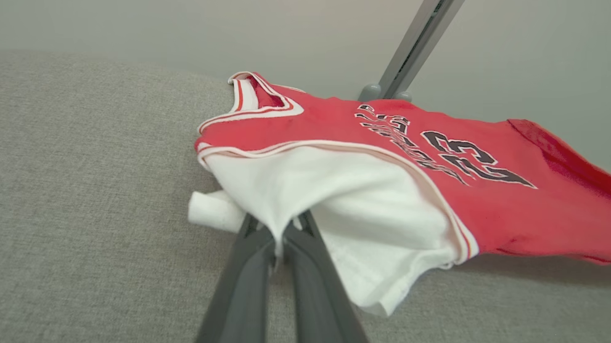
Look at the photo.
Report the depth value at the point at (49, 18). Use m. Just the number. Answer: 0.498
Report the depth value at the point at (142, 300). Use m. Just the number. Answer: 0.141
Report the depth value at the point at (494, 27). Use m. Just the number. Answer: 0.565
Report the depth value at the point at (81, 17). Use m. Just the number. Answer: 0.502
